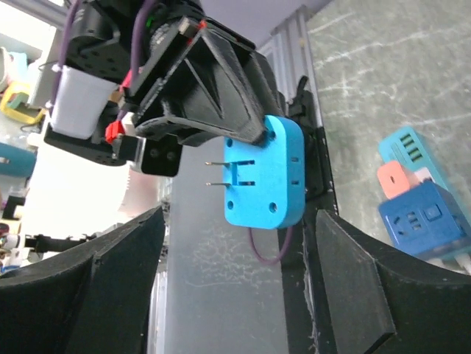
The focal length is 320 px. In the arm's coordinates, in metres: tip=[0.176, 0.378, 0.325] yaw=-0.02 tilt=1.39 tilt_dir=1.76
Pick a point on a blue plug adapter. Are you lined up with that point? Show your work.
Blue plug adapter: at (262, 169)
Going straight down, the gripper lands at: (462, 274)
Gap right in the picture ≈ -0.010 m
Gap up in the picture ≈ 0.034 m
Picture right, in the arm's axes = (cos(yaw), sin(yaw)) = (cos(-0.02), sin(-0.02)) = (1.000, -0.020)
Picture up, in the arm's axes = (-sin(yaw), cos(yaw)) = (0.020, 1.000)
Move = gap right × picture right + gap up × picture up = -0.010 × (1.000, -0.020) + 0.034 × (0.020, 1.000) = (-0.009, 0.034) m
New position = tip + move = (0.176, 0.378) + (-0.009, 0.034) = (0.167, 0.412) m
Distance to move = √((-0.009)² + 0.034²) = 0.035 m
Lined up (within 0.02 m)? 0.035 ≥ 0.02, so no
